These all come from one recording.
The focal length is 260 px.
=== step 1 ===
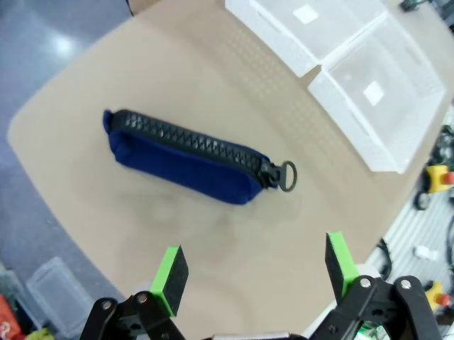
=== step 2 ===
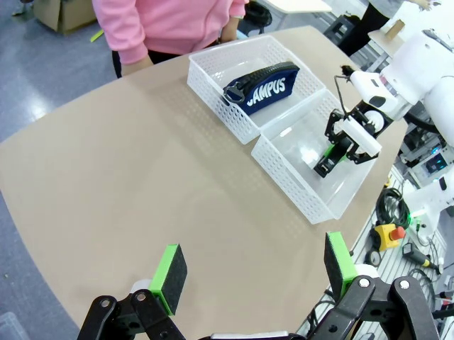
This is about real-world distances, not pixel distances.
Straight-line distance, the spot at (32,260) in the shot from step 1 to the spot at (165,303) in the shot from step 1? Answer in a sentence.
The estimated distance from the spot at (165,303) in the shot from step 1 to the spot at (32,260) in the shot from step 1 is 147.0 centimeters.
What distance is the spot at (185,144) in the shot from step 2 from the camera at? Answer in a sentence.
The range from the camera to the spot at (185,144) in the shot from step 2 is 47.7 centimeters.
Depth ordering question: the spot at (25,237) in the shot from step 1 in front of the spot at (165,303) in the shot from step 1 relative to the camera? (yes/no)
no
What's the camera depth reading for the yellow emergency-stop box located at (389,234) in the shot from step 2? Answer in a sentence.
Relative to the camera, the yellow emergency-stop box located at (389,234) in the shot from step 2 sits at a depth of 67.1 centimeters.
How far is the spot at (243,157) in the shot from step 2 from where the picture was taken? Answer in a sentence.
The spot at (243,157) in the shot from step 2 sits 50.7 centimeters from the camera.
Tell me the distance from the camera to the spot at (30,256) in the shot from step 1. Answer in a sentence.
Looking through the camera, the spot at (30,256) in the shot from step 1 is about 106.1 centimeters away.
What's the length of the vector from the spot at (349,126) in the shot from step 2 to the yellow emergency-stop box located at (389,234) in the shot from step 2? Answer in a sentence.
The distance from the spot at (349,126) in the shot from step 2 to the yellow emergency-stop box located at (389,234) in the shot from step 2 is 49.7 centimeters.
